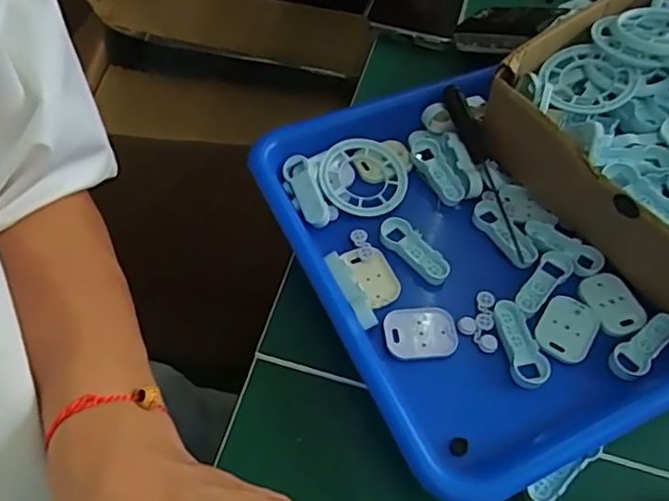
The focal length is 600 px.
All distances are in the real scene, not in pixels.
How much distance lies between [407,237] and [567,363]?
0.381 ft

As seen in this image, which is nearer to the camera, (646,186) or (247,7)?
(646,186)

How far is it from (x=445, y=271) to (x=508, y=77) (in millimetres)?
123

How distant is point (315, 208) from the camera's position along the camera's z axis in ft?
1.246

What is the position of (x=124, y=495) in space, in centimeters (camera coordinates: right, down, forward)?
(-7.3, 8.6, 20.8)

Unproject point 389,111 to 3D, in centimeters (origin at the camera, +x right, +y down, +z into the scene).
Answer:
(3.8, -9.6, 41.6)

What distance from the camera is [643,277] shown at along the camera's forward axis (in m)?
0.348

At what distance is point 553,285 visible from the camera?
0.358 metres

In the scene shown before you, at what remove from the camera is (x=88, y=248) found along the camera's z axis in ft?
0.983

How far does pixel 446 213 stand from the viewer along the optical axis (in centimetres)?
39.5

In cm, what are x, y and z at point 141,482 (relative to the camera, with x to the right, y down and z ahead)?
(-6.9, 8.2, 21.2)

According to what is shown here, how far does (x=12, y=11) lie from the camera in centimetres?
26.4

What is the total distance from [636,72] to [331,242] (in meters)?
0.209

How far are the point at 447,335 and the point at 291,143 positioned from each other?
15.7 centimetres

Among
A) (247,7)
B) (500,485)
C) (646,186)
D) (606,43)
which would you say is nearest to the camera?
(500,485)

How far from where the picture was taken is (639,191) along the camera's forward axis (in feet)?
1.064

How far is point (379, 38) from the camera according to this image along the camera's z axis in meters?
0.495

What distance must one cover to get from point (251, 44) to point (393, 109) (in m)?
0.474

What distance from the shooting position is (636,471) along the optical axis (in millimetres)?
306

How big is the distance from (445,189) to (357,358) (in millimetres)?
144

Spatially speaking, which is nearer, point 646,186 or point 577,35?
point 646,186

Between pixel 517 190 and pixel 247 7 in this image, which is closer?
pixel 517 190

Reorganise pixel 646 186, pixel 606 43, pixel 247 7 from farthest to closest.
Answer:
pixel 247 7, pixel 606 43, pixel 646 186
